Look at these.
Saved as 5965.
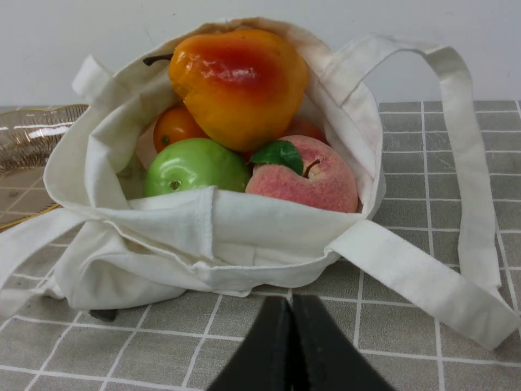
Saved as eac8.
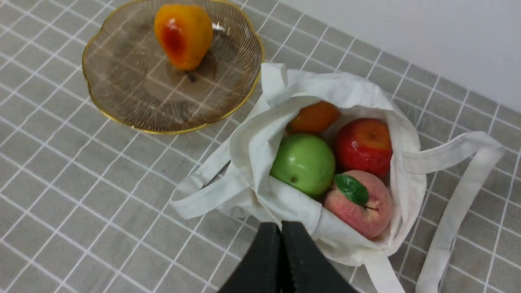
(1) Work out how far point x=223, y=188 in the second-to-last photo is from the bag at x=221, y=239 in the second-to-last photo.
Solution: ~3.8 centimeters
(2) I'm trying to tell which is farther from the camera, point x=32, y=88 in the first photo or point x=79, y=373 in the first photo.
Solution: Farther: point x=32, y=88 in the first photo
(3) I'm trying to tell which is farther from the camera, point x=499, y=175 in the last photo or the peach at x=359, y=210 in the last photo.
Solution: Point x=499, y=175 in the last photo is further.
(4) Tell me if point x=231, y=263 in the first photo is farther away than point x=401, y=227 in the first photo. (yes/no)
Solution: No.
